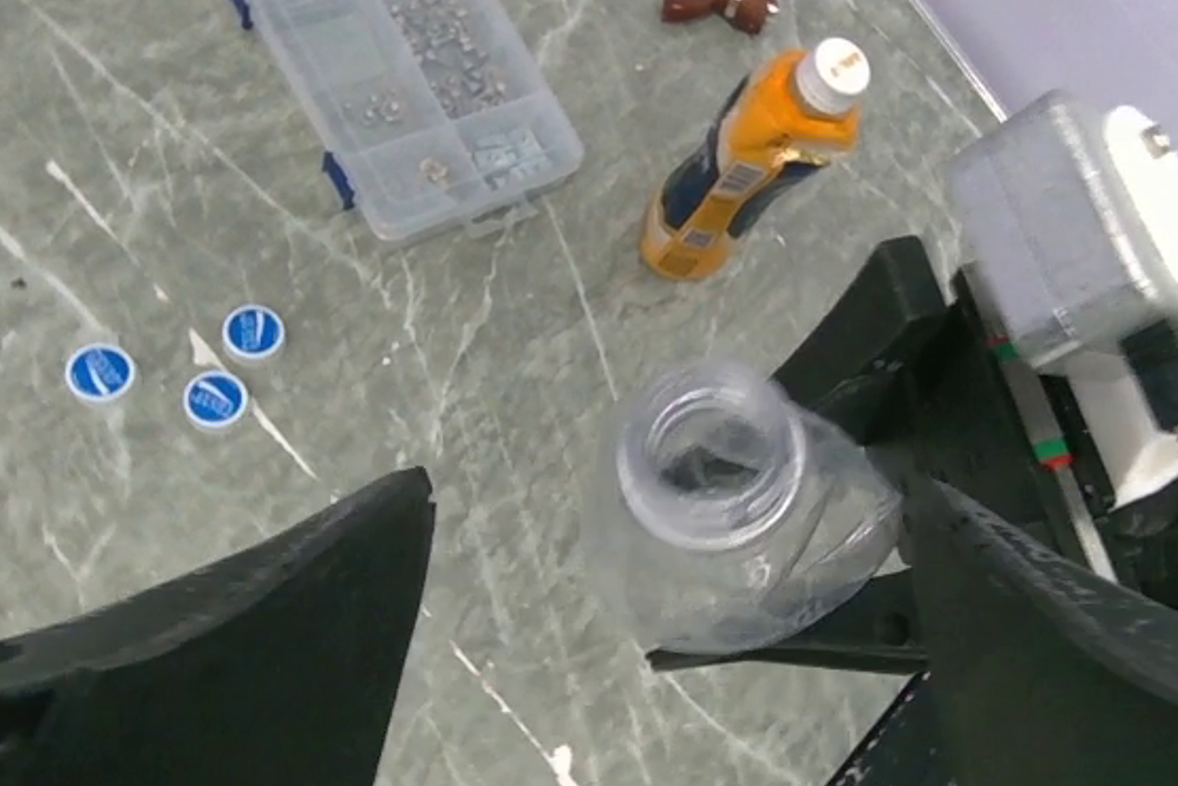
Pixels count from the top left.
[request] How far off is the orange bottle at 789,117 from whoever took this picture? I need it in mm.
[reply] 436
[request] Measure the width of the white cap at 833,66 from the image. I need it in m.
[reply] 0.035
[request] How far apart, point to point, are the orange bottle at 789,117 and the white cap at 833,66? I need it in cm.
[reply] 3.2
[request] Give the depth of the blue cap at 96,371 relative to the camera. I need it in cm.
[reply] 44.4
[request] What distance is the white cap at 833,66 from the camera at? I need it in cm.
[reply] 41.7
